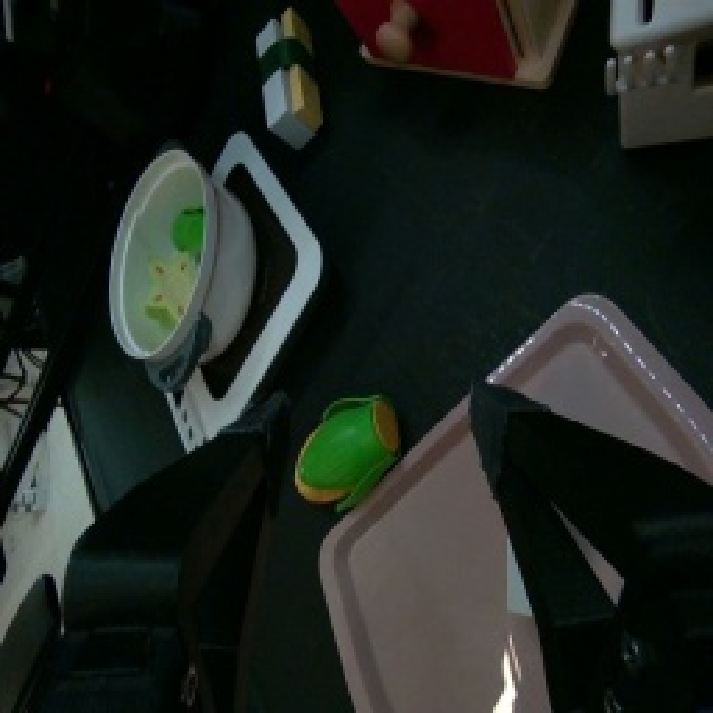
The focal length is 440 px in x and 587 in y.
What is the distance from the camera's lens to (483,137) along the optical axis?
272 mm

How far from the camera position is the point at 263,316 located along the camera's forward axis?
1.071 ft

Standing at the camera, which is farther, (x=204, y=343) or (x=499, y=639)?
(x=204, y=343)

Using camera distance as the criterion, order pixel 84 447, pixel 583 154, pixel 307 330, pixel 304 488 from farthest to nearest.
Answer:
pixel 84 447 → pixel 307 330 → pixel 304 488 → pixel 583 154

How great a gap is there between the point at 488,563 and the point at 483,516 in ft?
0.060

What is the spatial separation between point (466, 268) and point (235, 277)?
0.159m

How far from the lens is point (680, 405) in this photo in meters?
0.188

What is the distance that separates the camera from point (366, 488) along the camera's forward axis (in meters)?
0.265

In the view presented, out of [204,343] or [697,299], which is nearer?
[697,299]

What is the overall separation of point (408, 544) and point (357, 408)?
0.220 feet

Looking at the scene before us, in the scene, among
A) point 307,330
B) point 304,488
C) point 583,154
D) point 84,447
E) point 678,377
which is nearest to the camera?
point 678,377

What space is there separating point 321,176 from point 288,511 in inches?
7.78

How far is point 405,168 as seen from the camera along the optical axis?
0.304m

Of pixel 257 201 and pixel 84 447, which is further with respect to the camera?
pixel 84 447

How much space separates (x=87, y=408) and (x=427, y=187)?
47.6 centimetres

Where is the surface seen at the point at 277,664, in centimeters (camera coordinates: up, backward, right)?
(-15.8, -29.9, -5.4)

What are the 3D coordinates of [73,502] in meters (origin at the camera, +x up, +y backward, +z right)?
(-0.132, -0.526, -0.343)

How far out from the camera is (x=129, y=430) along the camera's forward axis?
471 millimetres

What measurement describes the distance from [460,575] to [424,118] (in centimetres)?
22.3

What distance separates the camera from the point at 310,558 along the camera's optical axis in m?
0.297

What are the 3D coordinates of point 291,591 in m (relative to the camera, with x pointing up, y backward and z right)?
(-0.122, -0.302, -0.045)

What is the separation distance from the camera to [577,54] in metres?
0.244

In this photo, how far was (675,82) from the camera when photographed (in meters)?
0.181
